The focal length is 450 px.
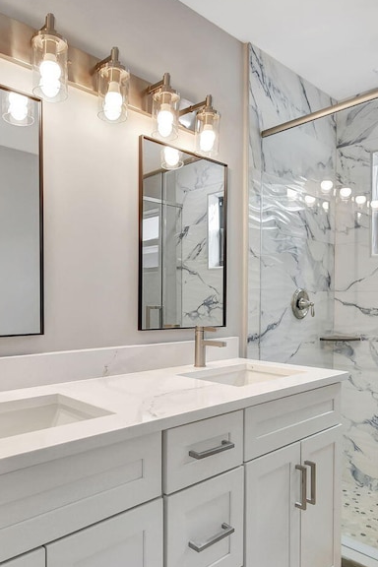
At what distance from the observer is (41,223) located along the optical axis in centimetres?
142

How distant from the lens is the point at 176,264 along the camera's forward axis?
184 cm

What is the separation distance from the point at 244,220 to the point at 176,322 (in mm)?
652

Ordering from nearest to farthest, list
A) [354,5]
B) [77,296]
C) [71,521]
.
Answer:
[71,521] < [77,296] < [354,5]

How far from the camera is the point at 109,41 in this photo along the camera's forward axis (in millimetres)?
1643

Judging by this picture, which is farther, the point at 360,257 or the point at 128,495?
the point at 360,257

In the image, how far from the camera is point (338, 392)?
167cm

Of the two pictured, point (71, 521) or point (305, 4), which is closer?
point (71, 521)

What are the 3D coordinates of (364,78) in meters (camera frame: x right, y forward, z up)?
(0.98, 2.59, 1.15)

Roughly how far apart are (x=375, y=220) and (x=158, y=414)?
204 centimetres

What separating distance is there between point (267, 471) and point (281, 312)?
3.81 ft

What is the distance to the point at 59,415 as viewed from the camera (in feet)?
4.16

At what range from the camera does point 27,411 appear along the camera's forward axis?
1221 mm

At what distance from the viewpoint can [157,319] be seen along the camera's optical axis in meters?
1.76

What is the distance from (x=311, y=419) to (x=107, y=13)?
1.60 m

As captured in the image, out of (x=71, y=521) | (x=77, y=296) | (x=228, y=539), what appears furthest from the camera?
(x=77, y=296)

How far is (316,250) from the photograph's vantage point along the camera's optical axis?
2657 millimetres

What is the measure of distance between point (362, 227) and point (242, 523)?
1931 mm

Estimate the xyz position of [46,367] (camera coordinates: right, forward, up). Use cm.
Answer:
(-45, 139, -27)

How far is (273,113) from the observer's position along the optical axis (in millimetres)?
2380

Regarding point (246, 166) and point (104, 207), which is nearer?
point (104, 207)

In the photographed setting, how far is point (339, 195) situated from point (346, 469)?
1633 millimetres

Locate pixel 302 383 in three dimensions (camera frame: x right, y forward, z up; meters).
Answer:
(0.37, 1.45, -0.33)
